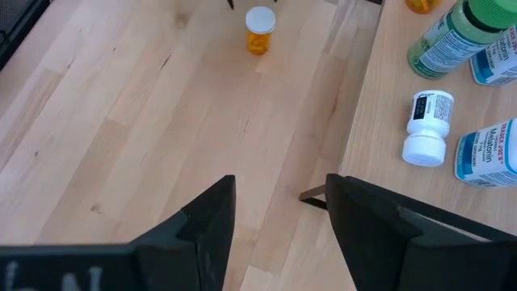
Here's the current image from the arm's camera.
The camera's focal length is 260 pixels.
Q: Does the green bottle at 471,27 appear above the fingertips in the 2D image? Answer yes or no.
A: Yes.
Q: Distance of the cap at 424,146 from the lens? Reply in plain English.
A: Around 9.1 inches.
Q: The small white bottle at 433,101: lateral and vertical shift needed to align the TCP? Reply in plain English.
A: Move 6.1 inches to the right and 0.4 inches up.
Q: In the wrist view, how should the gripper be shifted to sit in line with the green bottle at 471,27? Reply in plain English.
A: The move is 6.8 inches to the right and 2.8 inches up.
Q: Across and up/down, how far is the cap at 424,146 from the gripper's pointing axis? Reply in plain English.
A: The in-plane displacement from the gripper axis to the cap at 424,146 amounts to 5.6 inches to the right and 1.1 inches down.
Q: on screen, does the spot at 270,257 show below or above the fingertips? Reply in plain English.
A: The spot at 270,257 appears below the fingertips in the image.
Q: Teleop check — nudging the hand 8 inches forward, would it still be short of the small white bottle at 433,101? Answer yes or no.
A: no
